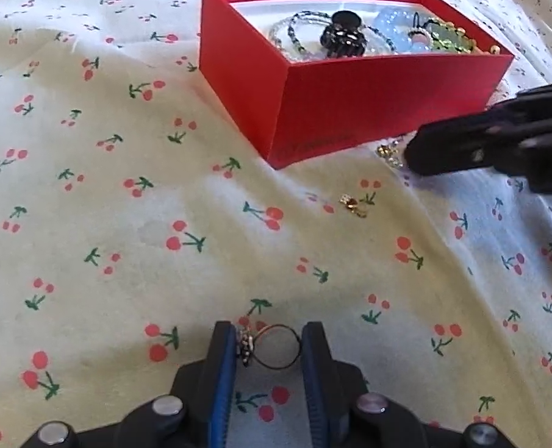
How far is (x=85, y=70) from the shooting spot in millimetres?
174

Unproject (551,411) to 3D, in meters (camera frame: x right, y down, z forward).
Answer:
(0.126, 0.083, 0.120)

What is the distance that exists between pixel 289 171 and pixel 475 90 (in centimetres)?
13.9

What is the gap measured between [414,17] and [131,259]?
0.231m

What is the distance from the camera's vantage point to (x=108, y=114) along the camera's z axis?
0.168 meters

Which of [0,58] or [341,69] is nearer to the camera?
[341,69]

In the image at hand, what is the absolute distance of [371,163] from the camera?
18.1 centimetres

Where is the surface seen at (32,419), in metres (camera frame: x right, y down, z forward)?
(-0.083, 0.066, 0.095)

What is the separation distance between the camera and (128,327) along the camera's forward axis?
4.74 inches

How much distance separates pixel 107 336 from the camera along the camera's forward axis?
0.117m

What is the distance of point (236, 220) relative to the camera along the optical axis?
15.1cm

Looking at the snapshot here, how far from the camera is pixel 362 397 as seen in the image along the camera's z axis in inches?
3.08

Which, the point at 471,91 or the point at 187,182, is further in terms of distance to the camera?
the point at 471,91

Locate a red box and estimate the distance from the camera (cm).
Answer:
(343, 81), 14.5 cm

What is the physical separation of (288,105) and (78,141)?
0.100m

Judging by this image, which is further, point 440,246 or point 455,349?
point 440,246

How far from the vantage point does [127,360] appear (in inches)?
4.49

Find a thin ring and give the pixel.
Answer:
[276, 347]

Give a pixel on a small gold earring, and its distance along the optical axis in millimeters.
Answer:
(353, 204), 168 millimeters

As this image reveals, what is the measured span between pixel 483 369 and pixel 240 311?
104mm
